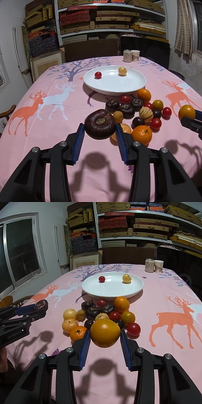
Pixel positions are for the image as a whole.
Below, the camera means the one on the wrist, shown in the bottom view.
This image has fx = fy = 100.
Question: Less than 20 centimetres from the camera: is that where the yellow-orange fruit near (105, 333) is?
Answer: yes

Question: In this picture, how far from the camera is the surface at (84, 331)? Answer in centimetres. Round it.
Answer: 19 centimetres

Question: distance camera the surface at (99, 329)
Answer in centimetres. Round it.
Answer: 11 centimetres

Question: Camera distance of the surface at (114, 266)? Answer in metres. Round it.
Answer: 0.74 metres

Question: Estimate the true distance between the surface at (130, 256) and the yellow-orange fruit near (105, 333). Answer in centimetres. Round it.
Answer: 148 centimetres

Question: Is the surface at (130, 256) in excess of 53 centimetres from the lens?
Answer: yes

